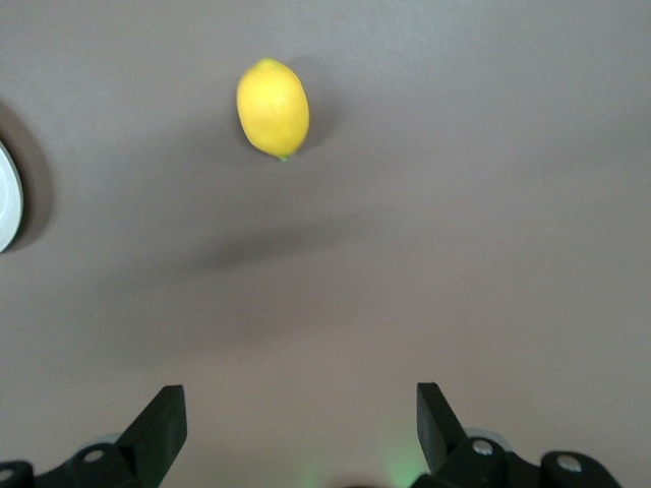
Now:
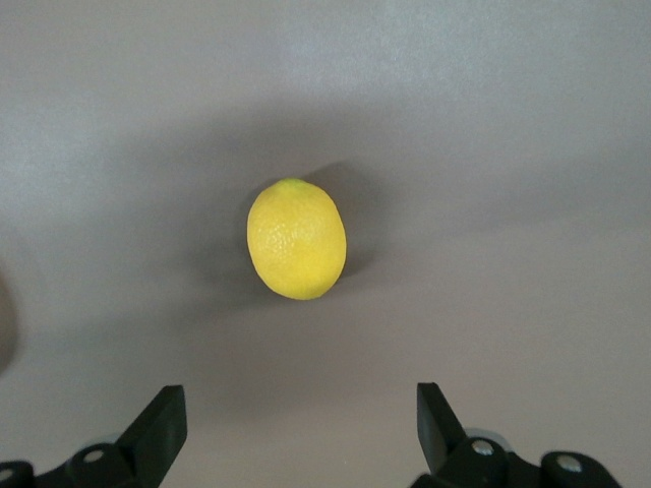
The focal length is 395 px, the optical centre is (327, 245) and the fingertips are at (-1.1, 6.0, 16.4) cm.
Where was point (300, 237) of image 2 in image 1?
[275, 97]
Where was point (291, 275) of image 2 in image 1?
[269, 128]
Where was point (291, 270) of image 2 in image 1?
[270, 125]
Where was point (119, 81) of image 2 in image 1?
out of view
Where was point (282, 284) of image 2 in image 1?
[262, 136]
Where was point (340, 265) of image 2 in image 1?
[305, 125]
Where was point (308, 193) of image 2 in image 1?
[281, 69]
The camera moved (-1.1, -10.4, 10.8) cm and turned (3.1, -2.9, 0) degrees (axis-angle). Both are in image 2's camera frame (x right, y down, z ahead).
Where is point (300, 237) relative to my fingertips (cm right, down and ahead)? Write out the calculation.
In image 1: (275, 97)
Lens distortion: small
Without the rotation = (275, 97) rotated by (-3.1, 2.9, 0) degrees = (296, 122)
Parallax in y = 122 - 237 = -115 px
Pixels from centre = 122 - 245 = -123 px
Depth = (focal length * move down - pixels from centre * move ahead) / parallax = (395 * (-10.4) - (-123) * 10.8) / (-115) = (-4108 - (-1328.4)) / (-115) = -2779.6 / (-115) = 24.2 cm
Right of the camera = (x - centre x) * depth / focal length = (300 - 327) * 24.2 / 395 = -1.7 cm
Down from the camera = (y - centre y) * depth / focal length = (237 - 245) * 24.2 / 395 = -0.5 cm
From the fingertips = (right, down, depth) - fingertips = (-1.7, -0.5, 24.2) - (-1.1, 6.0, 16.4) = (-0.6, -6.5, 7.8) cm
Would the fingertips close on that exact spot? no
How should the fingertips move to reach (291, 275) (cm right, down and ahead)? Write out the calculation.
In image 1: (269, 128)
Lens distortion: small
Without the rotation = (269, 128) rotated by (-3.1, 2.9, 0) degrees = (290, 152)
Parallax in y = 152 - 275 = -123 px
Pixels from centre = 152 - 245 = -93 px
Depth = (focal length * move down - pixels from centre * move ahead) / parallax = (395 * (-10.4) - (-93) * 10.8) / (-123) = (-4108 - (-1004.4)) / (-123) = -3103.6 / (-123) = 25.2 cm
Right of the camera = (x - centre x) * depth / focal length = (291 - 327) * 25.2 / 395 = -2.3 cm
Down from the camera = (y - centre y) * depth / focal length = (275 - 245) * 25.2 / 395 = 1.9 cm
From the fingertips = (right, down, depth) - fingertips = (-2.3, 1.9, 25.2) - (-1.1, 6.0, 16.4) = (-1.2, -4.1, 8.8) cm
Would the fingertips close on that exact spot? no
